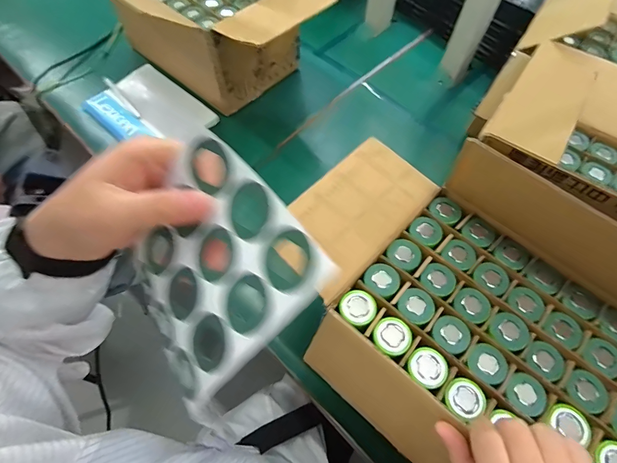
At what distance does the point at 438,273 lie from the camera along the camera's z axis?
0.345 meters

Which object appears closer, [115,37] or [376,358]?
[376,358]

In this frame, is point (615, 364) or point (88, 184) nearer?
point (88, 184)

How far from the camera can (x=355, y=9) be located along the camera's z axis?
0.780 metres

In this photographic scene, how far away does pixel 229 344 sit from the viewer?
187mm

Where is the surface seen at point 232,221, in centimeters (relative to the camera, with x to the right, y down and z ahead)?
(-4.1, -0.6, 19.4)

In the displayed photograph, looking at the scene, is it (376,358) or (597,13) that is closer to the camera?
(376,358)

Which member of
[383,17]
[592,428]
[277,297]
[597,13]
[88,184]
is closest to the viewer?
[277,297]

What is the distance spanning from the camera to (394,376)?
0.975 feet

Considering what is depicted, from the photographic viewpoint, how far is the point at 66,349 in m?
0.325

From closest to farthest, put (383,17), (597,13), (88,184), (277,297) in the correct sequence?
(277,297), (88,184), (597,13), (383,17)

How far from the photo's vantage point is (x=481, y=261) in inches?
13.86

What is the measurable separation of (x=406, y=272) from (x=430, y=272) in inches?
0.96

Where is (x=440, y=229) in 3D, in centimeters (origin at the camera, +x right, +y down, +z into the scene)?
(13.6, -0.2, 37.0)

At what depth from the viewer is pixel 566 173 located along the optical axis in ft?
0.931

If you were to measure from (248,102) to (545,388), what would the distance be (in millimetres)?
605

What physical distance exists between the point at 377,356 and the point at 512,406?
4.43 inches

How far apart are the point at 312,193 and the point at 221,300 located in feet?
0.644

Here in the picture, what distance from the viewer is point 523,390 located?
0.972ft

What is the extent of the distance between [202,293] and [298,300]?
0.205ft

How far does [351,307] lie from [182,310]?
6.41 inches

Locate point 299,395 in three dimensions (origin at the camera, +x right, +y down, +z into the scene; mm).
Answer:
(-13, 256, 557)

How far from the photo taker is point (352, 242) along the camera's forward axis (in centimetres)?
34.4
